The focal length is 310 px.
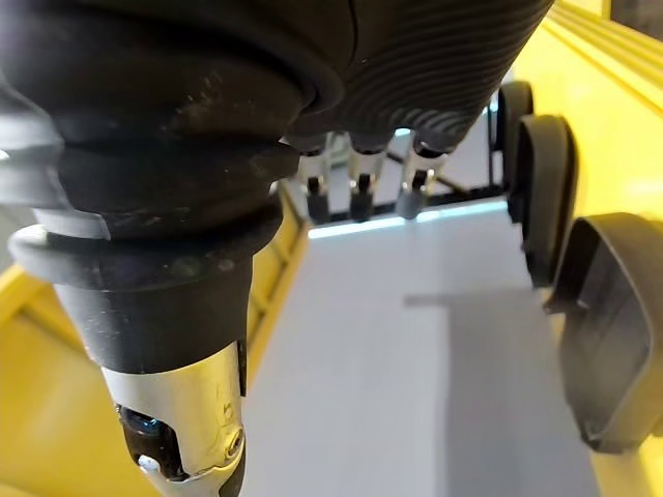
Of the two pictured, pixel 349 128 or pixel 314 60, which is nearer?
pixel 314 60

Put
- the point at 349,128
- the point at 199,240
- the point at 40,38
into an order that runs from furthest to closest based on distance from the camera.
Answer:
the point at 349,128, the point at 199,240, the point at 40,38

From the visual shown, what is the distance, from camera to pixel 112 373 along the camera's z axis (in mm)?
70

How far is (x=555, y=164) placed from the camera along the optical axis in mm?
447

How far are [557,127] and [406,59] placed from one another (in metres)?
0.510

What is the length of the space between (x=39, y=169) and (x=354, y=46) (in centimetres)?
6.0

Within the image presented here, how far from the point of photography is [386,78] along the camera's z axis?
0.245ft

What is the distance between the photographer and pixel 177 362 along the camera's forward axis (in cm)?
7.0

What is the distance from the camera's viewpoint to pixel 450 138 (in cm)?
10.1

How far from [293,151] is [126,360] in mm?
59

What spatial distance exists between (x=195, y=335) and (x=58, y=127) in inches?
1.73

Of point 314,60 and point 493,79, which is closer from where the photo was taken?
point 314,60

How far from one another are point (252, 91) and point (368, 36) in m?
0.027

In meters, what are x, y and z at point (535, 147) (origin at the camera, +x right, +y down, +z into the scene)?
(0.304, -0.169, 0.454)

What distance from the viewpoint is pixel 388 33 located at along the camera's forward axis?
2.47 inches

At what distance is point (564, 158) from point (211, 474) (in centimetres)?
55.1

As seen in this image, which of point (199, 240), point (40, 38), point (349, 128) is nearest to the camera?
point (40, 38)

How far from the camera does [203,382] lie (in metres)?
0.075

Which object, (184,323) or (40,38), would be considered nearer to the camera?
(40,38)

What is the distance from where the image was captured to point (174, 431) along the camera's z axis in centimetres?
8.0

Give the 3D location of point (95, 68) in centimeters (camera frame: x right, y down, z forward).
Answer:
(-3.0, -2.6, 4.0)

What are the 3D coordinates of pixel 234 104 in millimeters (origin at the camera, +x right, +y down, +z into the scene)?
(-15, -27, 53)

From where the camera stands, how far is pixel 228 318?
72 millimetres
